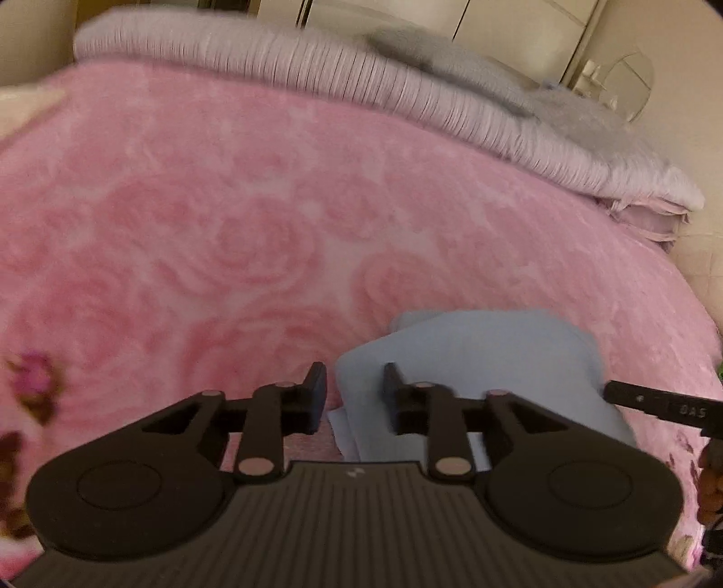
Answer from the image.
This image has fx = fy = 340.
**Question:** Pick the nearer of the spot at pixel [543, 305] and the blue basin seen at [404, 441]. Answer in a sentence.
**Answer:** This photo doesn't show any blue basin.

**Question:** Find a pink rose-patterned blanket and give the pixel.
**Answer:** [225, 217]

